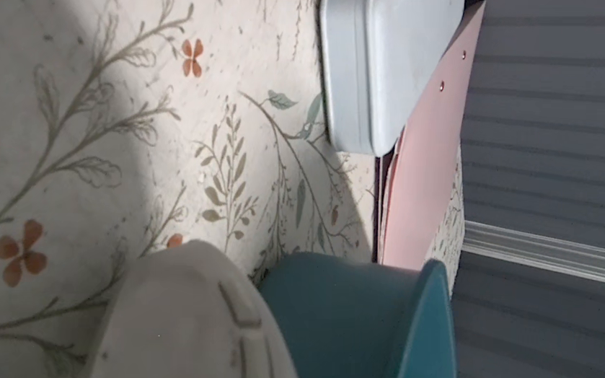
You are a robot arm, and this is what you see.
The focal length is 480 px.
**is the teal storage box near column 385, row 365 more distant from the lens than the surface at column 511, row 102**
no

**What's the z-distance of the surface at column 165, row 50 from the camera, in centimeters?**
Close to 13.4 cm.

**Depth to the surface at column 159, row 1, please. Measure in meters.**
Approximately 0.128 m.

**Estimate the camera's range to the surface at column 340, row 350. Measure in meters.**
That's 0.178 m.

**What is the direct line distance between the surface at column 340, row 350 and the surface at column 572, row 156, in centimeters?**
65.4 cm

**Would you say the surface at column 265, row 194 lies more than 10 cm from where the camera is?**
yes

